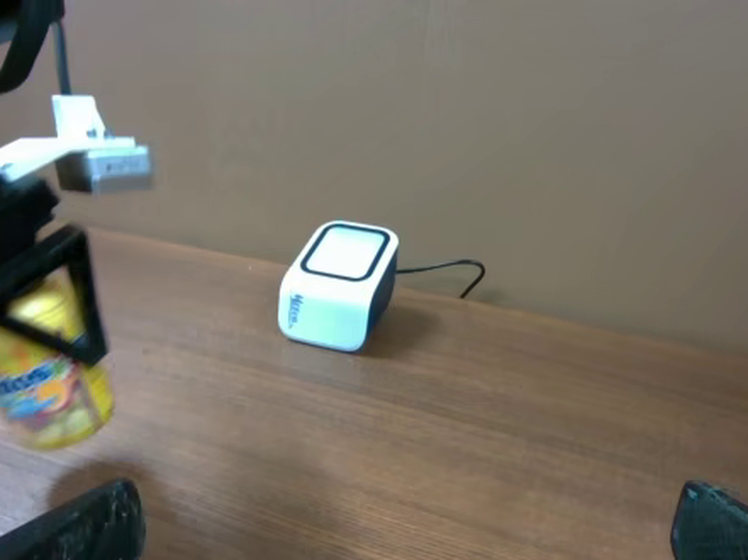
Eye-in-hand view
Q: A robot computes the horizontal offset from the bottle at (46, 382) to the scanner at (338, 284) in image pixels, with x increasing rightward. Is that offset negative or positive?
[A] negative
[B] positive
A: B
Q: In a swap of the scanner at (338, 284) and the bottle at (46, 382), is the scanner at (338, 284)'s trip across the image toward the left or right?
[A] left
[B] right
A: A
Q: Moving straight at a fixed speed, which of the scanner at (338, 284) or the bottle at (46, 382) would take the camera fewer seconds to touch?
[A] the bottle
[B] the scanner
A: A
